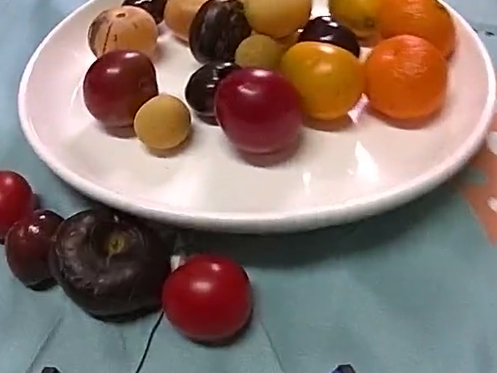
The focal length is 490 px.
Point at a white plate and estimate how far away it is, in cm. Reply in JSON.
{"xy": [368, 167], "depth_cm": 21.4}
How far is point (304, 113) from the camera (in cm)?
22.6
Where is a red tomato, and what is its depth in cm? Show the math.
Location: (204, 293)
Endpoints: (162, 298), (251, 298)
Size in pixels = 251 - 162 = 89 px
True size: about 3.1 cm
Distance from the camera = focal length * true size / size in pixels = 490 * 3.1 / 89 = 17.1 cm
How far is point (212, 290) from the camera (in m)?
0.168
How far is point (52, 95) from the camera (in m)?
0.255
